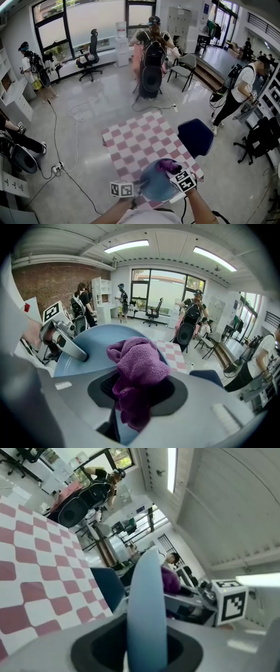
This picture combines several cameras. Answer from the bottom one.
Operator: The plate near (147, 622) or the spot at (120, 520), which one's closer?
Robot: Closer: the plate near (147, 622)
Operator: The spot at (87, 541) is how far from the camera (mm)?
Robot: The camera is 2664 millimeters from the spot at (87, 541).
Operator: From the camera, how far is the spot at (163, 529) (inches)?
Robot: 261.8 inches from the camera.
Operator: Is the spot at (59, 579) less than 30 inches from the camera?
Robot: Yes.
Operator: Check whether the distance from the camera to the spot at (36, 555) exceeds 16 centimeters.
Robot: Yes.
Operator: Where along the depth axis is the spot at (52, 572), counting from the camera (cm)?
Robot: Around 33.1 centimeters.
